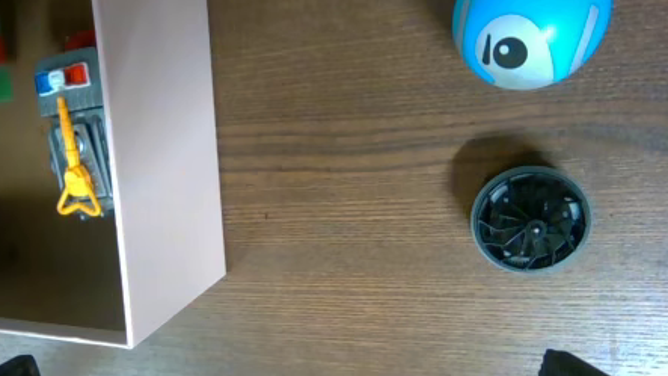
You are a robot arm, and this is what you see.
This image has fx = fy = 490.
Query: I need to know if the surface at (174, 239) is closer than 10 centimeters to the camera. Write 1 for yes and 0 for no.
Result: 0
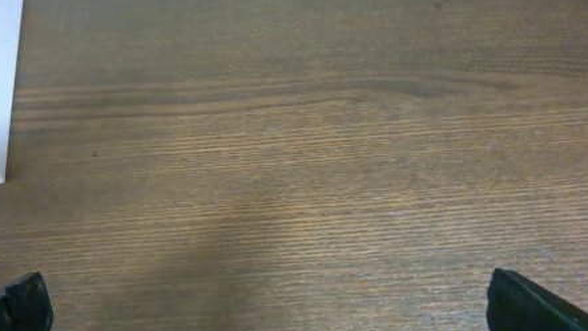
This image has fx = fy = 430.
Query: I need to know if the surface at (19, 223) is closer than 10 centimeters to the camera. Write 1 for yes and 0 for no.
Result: 0
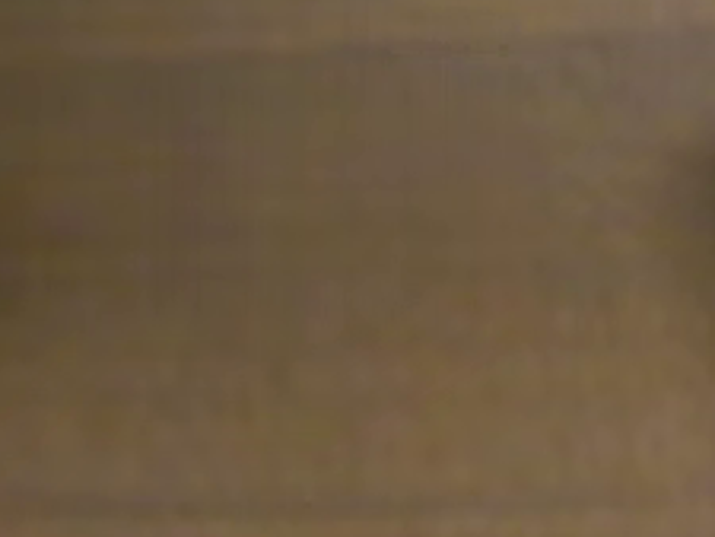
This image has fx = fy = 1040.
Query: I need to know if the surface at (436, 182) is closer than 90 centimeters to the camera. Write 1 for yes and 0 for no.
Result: 1
